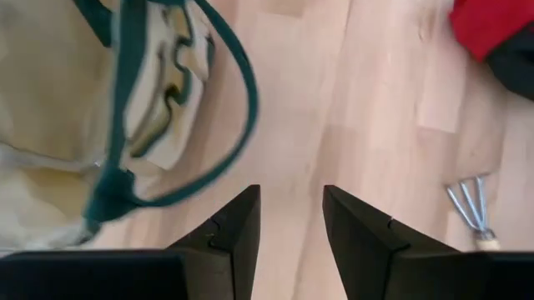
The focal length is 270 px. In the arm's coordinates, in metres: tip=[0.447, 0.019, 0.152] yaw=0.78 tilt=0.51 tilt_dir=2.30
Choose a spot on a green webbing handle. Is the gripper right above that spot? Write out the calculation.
Green webbing handle: pixel (115, 200)
Spot straight below the gripper: (276, 198)
Gap right in the picture ≈ -0.080 m
Gap up in the picture ≈ 0.000 m
Picture right, in the arm's axes = (cos(yaw), sin(yaw)) = (cos(0.78), sin(0.78)) = (0.711, 0.703)
Picture up, in the arm's axes = (-sin(yaw), cos(yaw)) = (-0.703, 0.711)
Move = gap right × picture right + gap up × picture up = -0.080 × (0.711, 0.703) + 0.000 × (-0.703, 0.711) = (-0.057, -0.056) m
New position = tip + move = (0.447, 0.019) + (-0.057, -0.056) = (0.390, -0.037) m
Length of the move = √((-0.057)² + (-0.056)²) = 0.080 m
Lined up (within 0.02 m)? 0.080 ≥ 0.02, so no
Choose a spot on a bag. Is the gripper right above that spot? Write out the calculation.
Bag: pixel (134, 72)
Spot straight below the gripper: (276, 198)
Gap right in the picture ≈ -0.077 m
Gap up in the picture ≈ 0.063 m
Picture right, in the arm's axes = (cos(yaw), sin(yaw)) = (cos(0.78), sin(0.78)) = (0.711, 0.703)
Picture up, in the arm's axes = (-sin(yaw), cos(yaw)) = (-0.703, 0.711)
Move = gap right × picture right + gap up × picture up = -0.077 × (0.711, 0.703) + 0.063 × (-0.703, 0.711) = (-0.099, -0.009) m
New position = tip + move = (0.447, 0.019) + (-0.099, -0.009) = (0.348, 0.010) m
Length of the move = √((-0.099)² + (-0.009)²) = 0.099 m
Lined up (within 0.02 m)? 0.099 ≥ 0.02, so no
